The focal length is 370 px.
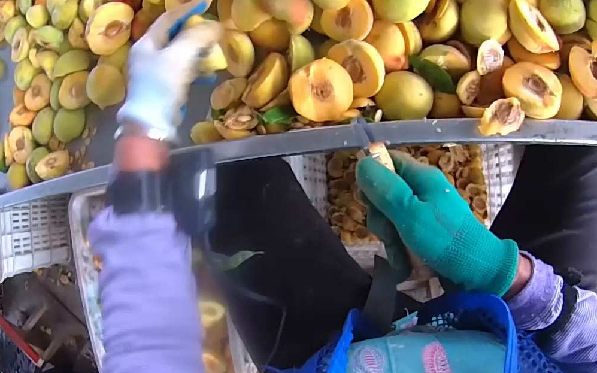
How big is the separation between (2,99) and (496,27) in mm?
828

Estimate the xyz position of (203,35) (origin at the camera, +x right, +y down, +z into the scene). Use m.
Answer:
(-0.081, -0.132, 0.293)

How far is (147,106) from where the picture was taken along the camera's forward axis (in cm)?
28.3

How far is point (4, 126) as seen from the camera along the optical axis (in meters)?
0.54

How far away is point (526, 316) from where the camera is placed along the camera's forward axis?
0.22 m

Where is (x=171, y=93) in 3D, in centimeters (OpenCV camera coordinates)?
(-10.1, -7.7, 27.8)

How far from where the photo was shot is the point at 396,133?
1.040 ft

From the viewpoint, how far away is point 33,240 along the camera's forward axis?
2.726ft

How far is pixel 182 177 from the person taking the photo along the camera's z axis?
11.27 inches

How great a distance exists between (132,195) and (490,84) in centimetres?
33.8

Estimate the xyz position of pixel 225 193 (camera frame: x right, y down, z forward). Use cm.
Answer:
(-7.9, 0.6, 39.6)

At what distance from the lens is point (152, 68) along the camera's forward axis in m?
0.28

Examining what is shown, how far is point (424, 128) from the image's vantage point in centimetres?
31.1

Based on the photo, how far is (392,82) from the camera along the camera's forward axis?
1.085 feet
